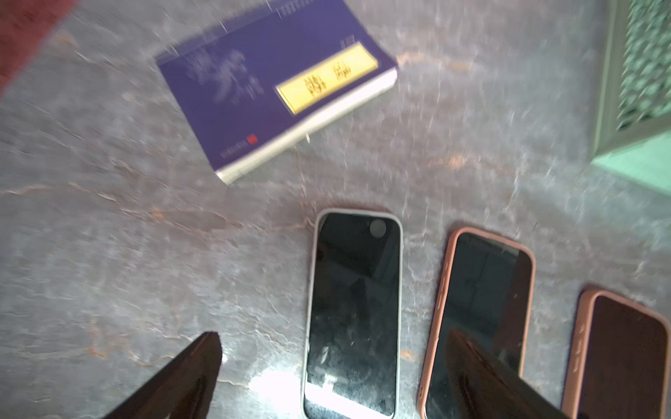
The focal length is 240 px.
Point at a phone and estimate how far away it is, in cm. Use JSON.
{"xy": [352, 338], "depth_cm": 18.3}
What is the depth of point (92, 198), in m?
0.193
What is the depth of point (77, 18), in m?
0.221
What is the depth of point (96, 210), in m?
0.192
